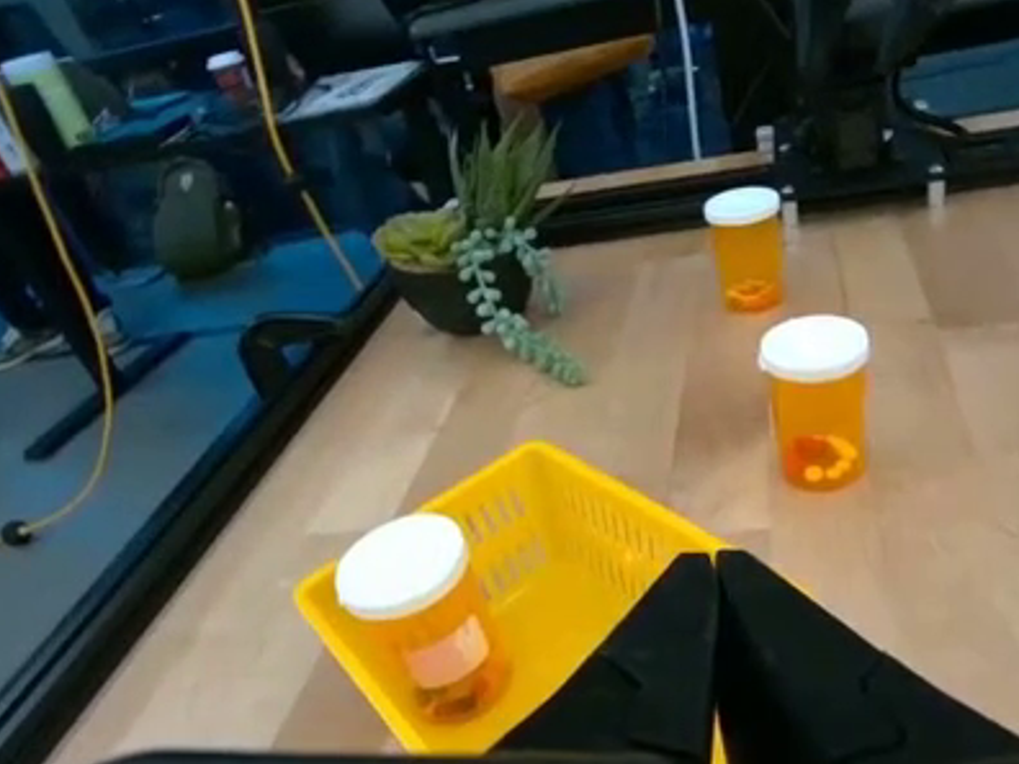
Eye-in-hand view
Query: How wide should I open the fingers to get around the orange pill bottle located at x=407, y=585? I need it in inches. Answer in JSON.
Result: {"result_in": 1.5}
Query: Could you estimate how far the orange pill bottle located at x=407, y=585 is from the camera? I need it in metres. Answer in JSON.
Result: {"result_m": 0.272}
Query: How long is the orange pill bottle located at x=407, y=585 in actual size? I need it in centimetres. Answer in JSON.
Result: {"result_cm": 7.3}
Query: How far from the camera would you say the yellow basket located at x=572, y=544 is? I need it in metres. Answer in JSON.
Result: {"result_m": 0.352}
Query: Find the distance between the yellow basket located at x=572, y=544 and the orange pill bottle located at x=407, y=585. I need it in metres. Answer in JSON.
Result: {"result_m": 0.094}
